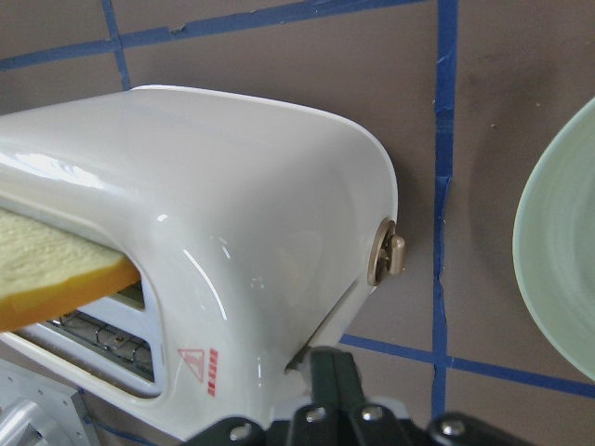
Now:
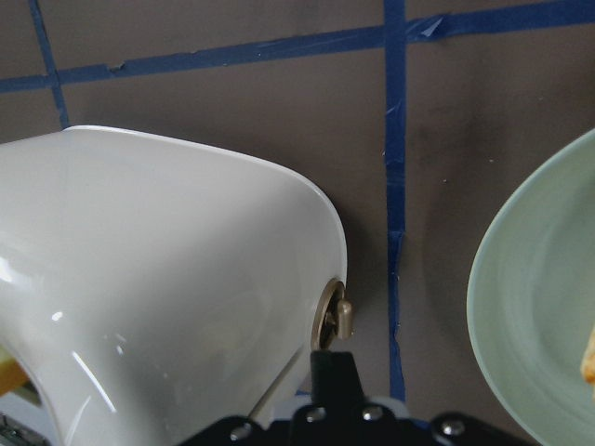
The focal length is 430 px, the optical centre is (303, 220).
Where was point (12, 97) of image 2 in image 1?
[77, 62]
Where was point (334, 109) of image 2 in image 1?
[387, 60]
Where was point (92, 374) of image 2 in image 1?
[200, 268]
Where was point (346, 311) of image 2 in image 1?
[399, 246]
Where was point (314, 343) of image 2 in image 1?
[370, 275]
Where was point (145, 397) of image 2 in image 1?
[244, 289]
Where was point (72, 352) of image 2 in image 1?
[182, 248]
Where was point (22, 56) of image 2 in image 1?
[88, 22]
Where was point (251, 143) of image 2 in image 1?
[305, 97]
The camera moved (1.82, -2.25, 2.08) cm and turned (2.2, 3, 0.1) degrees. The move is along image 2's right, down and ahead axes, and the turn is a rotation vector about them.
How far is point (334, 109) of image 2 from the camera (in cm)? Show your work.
Match in image 1: (387, 60)
Lens distortion: small
Corrected for the turn = (387, 60) rotated by (-2.2, -3, -0.1) degrees = (363, 80)
Parallax in x = 363 - 334 = 29 px
Pixels from centre = 363 - 303 = 60 px
Depth = (focal length * move right - pixels from centre * move ahead) / parallax = (430 * 1.82 - 60 * 2.08) / 29 = (782.6 - 124.8) / 29 = 657.8 / 29 = 22.7 cm
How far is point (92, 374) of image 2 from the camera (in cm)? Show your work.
Match in image 1: (200, 268)
Lens distortion: small
Corrected for the turn = (200, 268) rotated by (-2.2, -3, -0.1) degrees = (175, 286)
Parallax in y = 286 - 374 = -88 px
Pixels from centre = 286 - 220 = 66 px
Depth = (focal length * move down - pixels from centre * move ahead) / parallax = (430 * (-2.25) - 66 * 2.08) / (-88) = (-967.5 - 137.28) / (-88) = -1104.78 / (-88) = 12.6 cm
